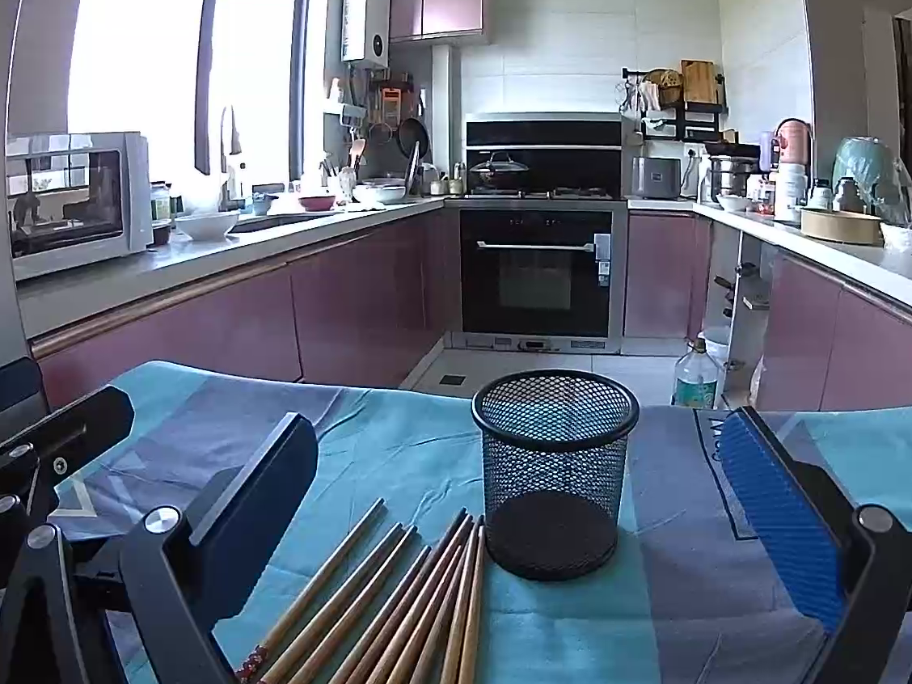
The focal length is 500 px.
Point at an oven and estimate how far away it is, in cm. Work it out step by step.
Pixel: (542, 268)
Opposite edges: (461, 273), (622, 278)
Size in the image = √((622 - 461)² + (278 - 273)²) = 161 px
Real size ≈ 79.4 cm
Depth = focal length · real size / size in the image = 500 · 79.4 / 161 = 246.6 cm
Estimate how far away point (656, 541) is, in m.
0.265
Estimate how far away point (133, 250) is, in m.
0.761
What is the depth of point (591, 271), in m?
2.394
